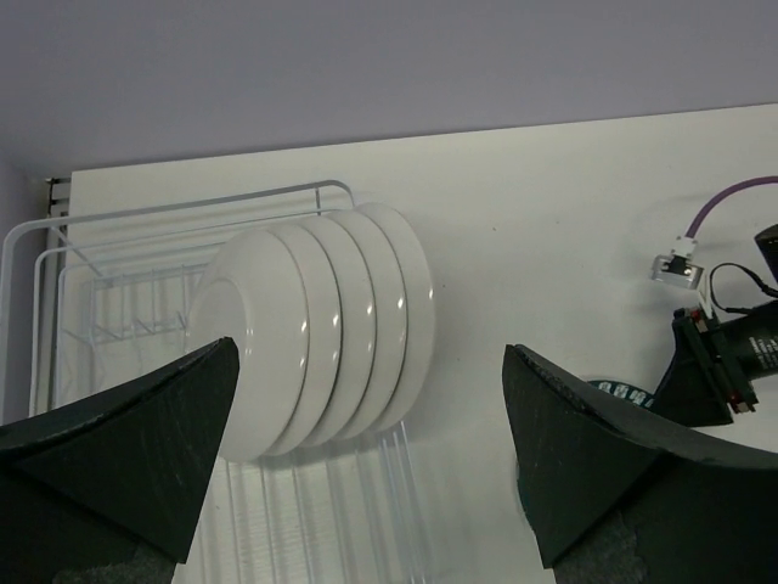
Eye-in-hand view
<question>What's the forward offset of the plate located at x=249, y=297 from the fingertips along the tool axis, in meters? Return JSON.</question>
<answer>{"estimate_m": 0.153}</answer>
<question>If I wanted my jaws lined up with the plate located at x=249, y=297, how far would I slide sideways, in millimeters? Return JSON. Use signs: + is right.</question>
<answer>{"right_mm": -104}</answer>
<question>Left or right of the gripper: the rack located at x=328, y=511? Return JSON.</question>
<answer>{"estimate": "left"}</answer>
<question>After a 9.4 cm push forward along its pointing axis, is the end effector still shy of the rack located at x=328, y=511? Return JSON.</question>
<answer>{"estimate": false}</answer>
